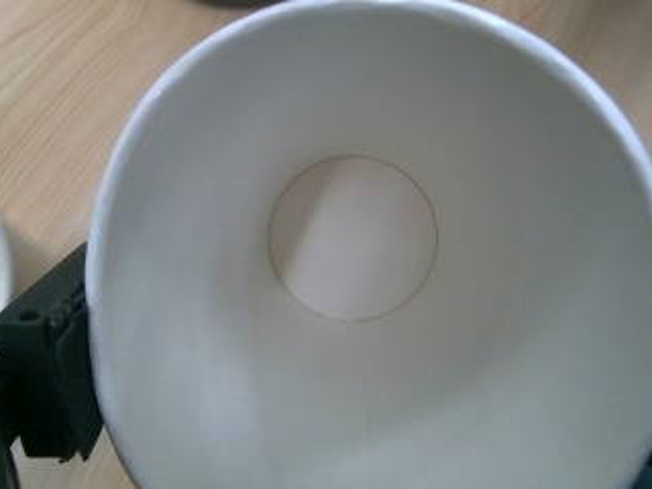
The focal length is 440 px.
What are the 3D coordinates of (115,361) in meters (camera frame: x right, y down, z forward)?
(-0.034, 0.019, 0.069)

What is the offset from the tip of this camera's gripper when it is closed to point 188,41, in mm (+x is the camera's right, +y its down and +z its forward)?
(-70, -111, 106)

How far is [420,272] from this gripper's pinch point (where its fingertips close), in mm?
39

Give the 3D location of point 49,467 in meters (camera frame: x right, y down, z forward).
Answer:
(-0.112, 0.091, 0.170)

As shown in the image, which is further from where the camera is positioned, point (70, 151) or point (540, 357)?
point (70, 151)

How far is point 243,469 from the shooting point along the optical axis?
0.269 feet

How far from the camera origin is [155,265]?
0.081 meters

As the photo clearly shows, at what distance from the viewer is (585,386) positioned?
0.253 ft

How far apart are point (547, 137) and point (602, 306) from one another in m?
0.029

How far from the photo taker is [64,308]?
0.063 meters

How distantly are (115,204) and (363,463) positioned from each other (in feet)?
0.228

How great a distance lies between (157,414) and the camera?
7.5 centimetres

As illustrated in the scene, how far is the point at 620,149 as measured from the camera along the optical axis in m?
0.066

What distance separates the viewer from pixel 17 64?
0.200 m

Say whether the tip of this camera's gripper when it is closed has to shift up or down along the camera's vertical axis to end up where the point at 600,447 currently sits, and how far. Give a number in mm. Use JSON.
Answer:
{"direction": "down", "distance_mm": 24}

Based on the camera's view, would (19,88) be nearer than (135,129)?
No

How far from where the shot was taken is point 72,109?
201 millimetres

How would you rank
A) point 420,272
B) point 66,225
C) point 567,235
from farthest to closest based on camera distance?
point 66,225
point 420,272
point 567,235

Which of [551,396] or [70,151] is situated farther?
[70,151]

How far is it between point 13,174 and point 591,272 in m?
0.222

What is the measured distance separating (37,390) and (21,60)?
20.8cm

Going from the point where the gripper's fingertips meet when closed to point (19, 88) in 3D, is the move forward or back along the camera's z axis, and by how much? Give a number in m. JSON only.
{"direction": "forward", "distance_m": 0.084}

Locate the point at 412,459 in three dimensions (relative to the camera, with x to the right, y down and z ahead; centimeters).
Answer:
(1.7, 4.3, 9.0)

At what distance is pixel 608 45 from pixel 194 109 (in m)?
0.290

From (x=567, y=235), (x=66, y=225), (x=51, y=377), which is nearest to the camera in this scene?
(x=51, y=377)

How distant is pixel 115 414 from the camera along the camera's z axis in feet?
0.219
